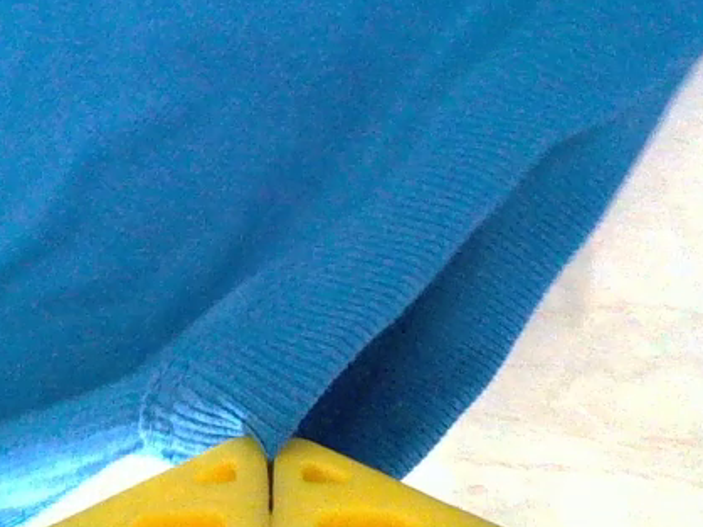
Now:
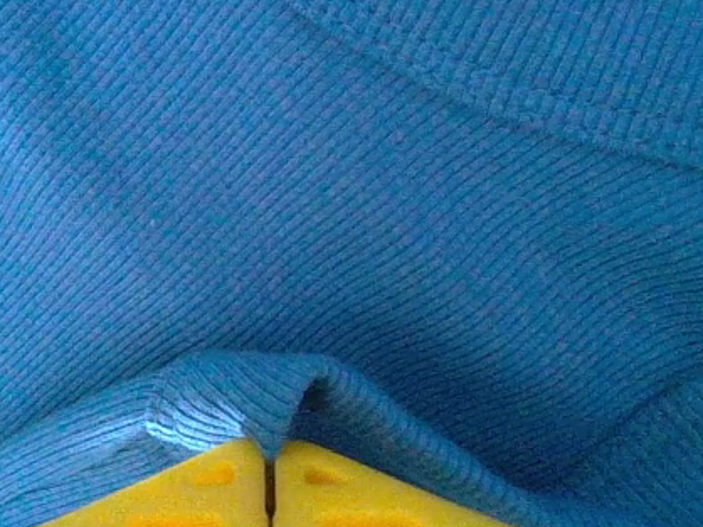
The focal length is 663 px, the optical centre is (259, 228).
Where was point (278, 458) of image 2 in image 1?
on the gripper
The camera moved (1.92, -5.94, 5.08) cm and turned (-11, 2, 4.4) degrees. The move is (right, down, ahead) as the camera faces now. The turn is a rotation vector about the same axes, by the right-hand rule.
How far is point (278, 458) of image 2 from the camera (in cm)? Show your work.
Same point in image 1: it moves with the camera, so can't triangulate
Depth ≈ 8.3 cm
